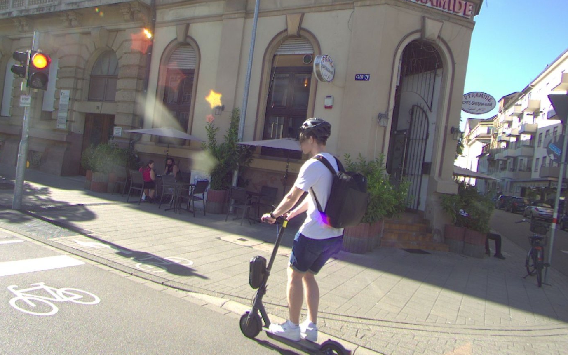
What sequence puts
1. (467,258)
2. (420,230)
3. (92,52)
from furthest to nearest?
1. (92,52)
2. (420,230)
3. (467,258)

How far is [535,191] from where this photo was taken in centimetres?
5164

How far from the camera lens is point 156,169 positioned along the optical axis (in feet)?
43.6

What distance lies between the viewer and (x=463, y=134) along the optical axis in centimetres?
1062

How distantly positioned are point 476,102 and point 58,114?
14881 millimetres

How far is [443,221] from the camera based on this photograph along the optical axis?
10.7m

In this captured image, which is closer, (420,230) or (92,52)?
(420,230)

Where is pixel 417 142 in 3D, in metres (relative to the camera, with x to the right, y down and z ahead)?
(3.60, -0.93, 11.42)

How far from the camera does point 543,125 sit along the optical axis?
48.4 meters

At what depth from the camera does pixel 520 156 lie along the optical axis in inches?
2102

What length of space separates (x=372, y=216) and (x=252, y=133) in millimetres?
8701

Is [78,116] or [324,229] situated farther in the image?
[78,116]

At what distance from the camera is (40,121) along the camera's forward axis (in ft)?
55.3

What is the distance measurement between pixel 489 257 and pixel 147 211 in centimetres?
858

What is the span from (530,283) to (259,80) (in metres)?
7.82

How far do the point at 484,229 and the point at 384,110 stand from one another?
359 centimetres

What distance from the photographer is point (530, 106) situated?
50624 millimetres

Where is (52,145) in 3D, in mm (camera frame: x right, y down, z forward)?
(-9583, -1262, 16046)

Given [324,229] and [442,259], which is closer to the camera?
[324,229]

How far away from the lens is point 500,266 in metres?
9.59

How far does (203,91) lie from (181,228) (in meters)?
5.43

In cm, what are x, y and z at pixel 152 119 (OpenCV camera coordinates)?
(-449, -189, 1348)

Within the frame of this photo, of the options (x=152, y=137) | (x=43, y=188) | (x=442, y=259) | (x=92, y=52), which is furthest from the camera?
(x=92, y=52)
